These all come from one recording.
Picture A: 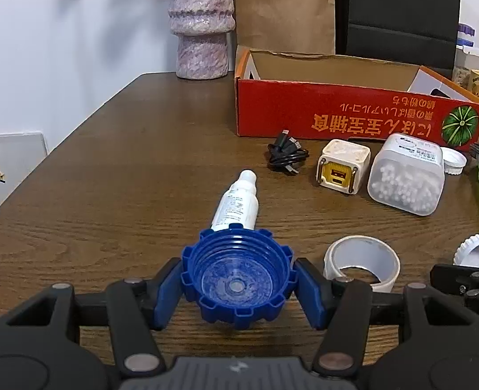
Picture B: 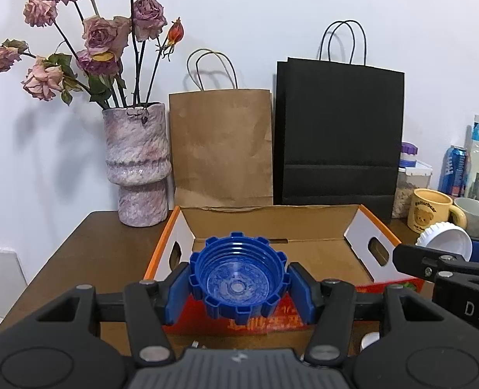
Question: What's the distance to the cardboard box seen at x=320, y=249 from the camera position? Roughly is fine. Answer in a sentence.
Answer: Judging by eye, the cardboard box seen at x=320, y=249 is 49 cm from the camera.

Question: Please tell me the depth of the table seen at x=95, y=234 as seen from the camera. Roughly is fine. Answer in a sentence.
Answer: Looking through the camera, the table seen at x=95, y=234 is about 54 cm away.

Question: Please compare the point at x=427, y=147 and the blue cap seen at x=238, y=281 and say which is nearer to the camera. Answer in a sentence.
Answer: Of the blue cap seen at x=238, y=281 and the point at x=427, y=147, the one nearer the lens is the blue cap seen at x=238, y=281.

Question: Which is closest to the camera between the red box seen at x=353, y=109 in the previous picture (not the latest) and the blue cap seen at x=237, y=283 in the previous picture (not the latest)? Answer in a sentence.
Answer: Comparing how far the red box seen at x=353, y=109 in the previous picture (not the latest) and the blue cap seen at x=237, y=283 in the previous picture (not the latest) are from the camera, the nearer is the blue cap.

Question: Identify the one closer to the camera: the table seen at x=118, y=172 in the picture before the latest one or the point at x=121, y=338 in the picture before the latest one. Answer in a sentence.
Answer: Of the table seen at x=118, y=172 in the picture before the latest one and the point at x=121, y=338 in the picture before the latest one, the shallower in depth is the point at x=121, y=338 in the picture before the latest one.

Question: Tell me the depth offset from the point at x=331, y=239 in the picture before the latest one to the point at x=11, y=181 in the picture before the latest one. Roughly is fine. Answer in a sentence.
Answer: Compared with the point at x=331, y=239 in the picture before the latest one, the point at x=11, y=181 in the picture before the latest one is farther from the lens by 68 cm.

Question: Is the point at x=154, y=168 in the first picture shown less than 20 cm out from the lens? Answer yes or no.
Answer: no

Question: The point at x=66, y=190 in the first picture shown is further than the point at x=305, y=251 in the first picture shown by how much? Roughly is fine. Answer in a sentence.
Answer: Taking the point at x=305, y=251 in the first picture shown as the reference, the point at x=66, y=190 in the first picture shown is farther away by 7 cm.

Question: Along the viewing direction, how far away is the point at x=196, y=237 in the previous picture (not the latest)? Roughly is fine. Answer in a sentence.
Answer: Seen from the camera, the point at x=196, y=237 in the previous picture (not the latest) lies at a depth of 24 cm.

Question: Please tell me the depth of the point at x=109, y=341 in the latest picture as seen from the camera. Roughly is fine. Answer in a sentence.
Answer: The depth of the point at x=109, y=341 in the latest picture is 29 cm.

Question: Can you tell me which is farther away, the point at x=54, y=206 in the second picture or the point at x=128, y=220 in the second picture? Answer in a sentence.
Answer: Measured from the camera, the farther of the point at x=54, y=206 in the second picture and the point at x=128, y=220 in the second picture is the point at x=54, y=206 in the second picture.

